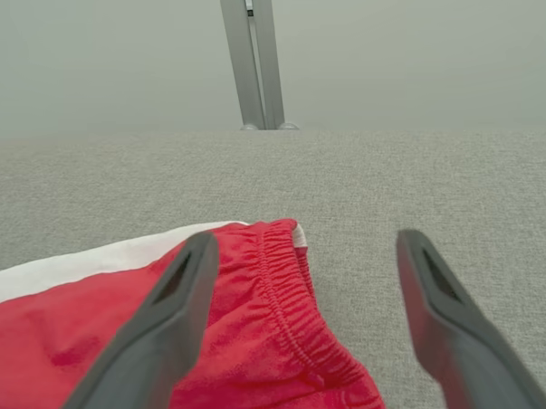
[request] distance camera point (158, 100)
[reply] About 31.3 inches
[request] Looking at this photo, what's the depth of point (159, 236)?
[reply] About 10.0 inches
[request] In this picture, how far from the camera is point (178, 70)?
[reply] About 29.7 inches
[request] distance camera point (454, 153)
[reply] About 14.2 inches
